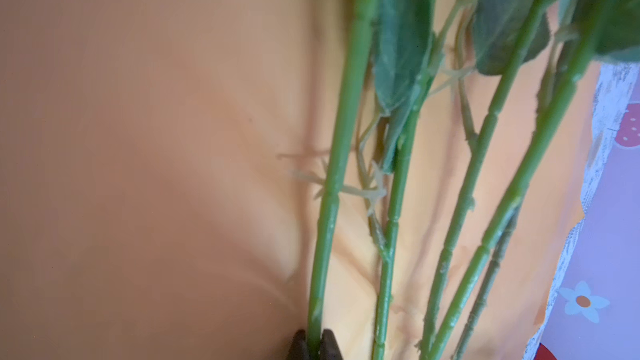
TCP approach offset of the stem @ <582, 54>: 2.1 cm
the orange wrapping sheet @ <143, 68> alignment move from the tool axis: Left by 2.9 cm, up by 8.5 cm
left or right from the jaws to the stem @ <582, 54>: Right
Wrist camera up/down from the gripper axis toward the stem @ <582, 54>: Up
